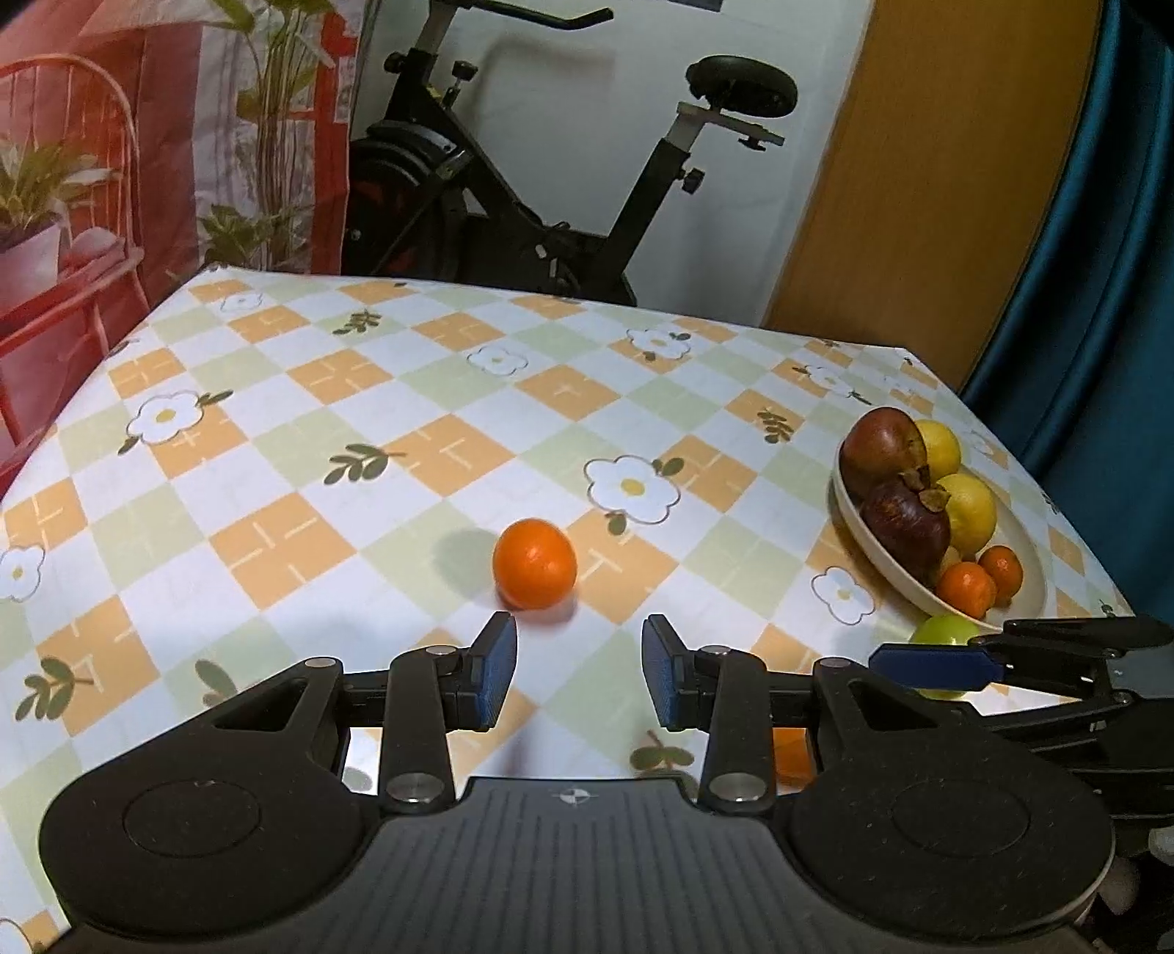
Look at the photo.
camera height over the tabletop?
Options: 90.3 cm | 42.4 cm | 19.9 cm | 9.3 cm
19.9 cm
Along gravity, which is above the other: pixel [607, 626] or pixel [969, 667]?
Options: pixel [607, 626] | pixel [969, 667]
pixel [969, 667]
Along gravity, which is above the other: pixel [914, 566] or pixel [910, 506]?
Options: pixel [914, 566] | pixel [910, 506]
pixel [910, 506]
